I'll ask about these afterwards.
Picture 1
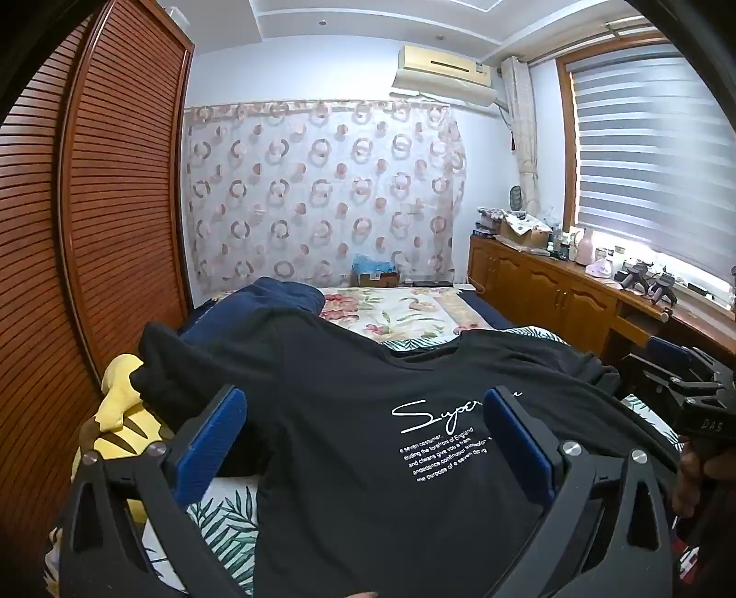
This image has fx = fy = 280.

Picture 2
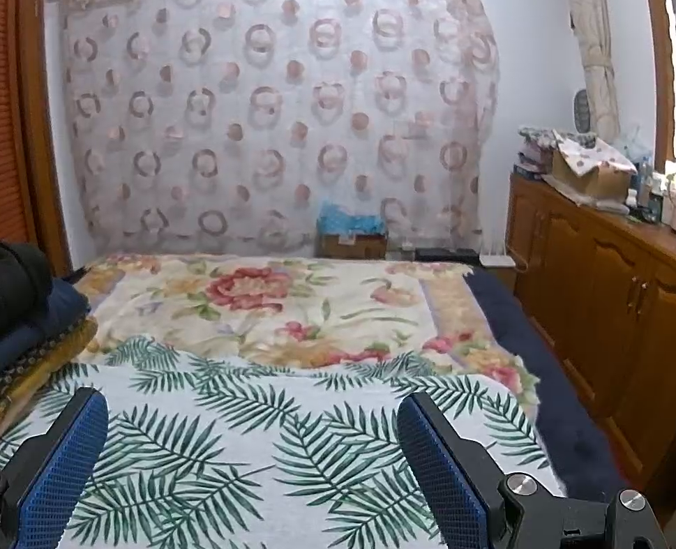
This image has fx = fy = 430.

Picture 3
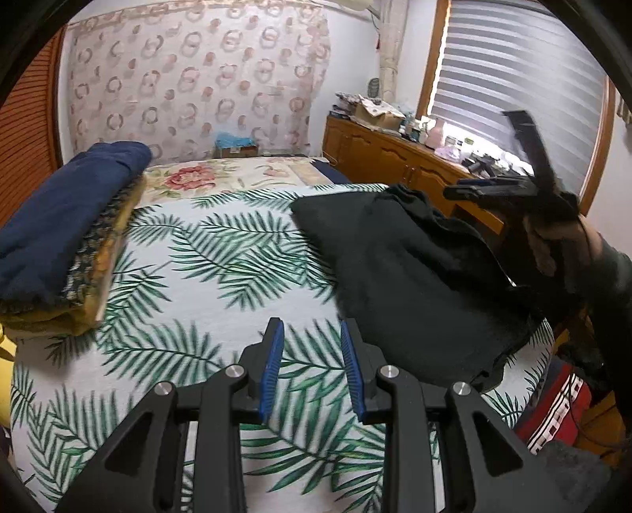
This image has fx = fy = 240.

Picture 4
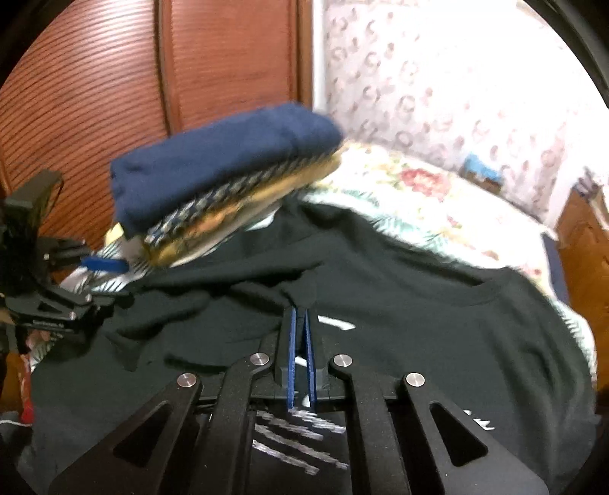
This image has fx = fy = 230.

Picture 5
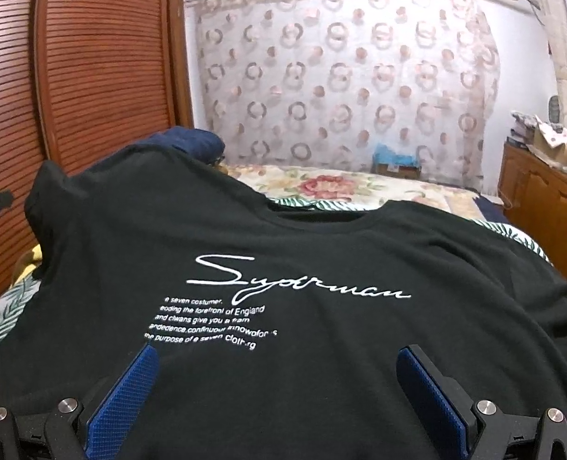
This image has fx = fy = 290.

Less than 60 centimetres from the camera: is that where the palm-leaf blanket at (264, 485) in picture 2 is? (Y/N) Y
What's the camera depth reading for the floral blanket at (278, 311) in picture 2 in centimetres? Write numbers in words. one hundred twenty centimetres
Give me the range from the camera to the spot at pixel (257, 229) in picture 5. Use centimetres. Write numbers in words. thirty-three centimetres
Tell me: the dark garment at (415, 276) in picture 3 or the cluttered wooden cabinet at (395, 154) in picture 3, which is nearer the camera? the dark garment
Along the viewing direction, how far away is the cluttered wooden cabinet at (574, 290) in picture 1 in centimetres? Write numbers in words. one hundred twenty-five centimetres
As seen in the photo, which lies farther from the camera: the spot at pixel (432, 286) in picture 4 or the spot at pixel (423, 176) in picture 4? the spot at pixel (423, 176) in picture 4
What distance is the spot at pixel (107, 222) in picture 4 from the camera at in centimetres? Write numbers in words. sixty-two centimetres
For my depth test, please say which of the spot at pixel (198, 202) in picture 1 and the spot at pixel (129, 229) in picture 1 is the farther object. the spot at pixel (198, 202) in picture 1
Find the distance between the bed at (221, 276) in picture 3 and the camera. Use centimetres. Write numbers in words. twenty-four centimetres
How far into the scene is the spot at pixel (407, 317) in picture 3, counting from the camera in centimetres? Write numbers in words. twenty-two centimetres
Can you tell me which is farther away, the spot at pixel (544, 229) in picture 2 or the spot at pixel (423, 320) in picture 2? the spot at pixel (544, 229) in picture 2
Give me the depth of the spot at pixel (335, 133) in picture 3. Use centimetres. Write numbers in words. two hundred three centimetres
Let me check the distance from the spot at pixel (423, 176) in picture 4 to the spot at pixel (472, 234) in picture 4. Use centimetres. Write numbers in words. forty-five centimetres
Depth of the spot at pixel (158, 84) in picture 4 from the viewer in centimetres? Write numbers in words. fifty-four centimetres
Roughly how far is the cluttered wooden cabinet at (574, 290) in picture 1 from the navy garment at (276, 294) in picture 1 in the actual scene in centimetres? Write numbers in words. one hundred fifty-four centimetres
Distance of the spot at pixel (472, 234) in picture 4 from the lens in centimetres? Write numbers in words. sixty-nine centimetres
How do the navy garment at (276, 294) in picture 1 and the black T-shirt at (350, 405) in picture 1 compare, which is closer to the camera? the black T-shirt
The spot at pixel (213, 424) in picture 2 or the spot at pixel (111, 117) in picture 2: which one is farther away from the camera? the spot at pixel (111, 117) in picture 2
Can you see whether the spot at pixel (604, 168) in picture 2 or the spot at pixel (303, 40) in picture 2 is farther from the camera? the spot at pixel (303, 40) in picture 2
